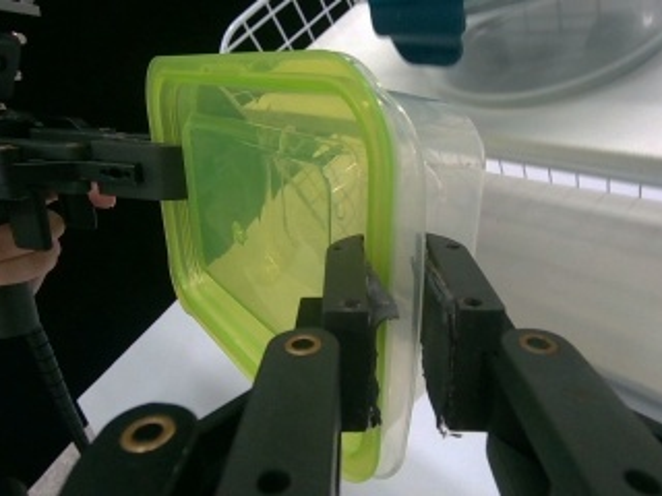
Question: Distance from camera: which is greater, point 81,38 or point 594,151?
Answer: Point 81,38

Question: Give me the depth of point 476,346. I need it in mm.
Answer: Roughly 72 millimetres

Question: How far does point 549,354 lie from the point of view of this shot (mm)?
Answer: Roughly 65 millimetres

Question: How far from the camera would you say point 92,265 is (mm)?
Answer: Roughly 1129 millimetres

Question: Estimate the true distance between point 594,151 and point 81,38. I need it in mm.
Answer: Roughly 1052 millimetres

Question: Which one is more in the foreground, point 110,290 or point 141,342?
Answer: Point 141,342

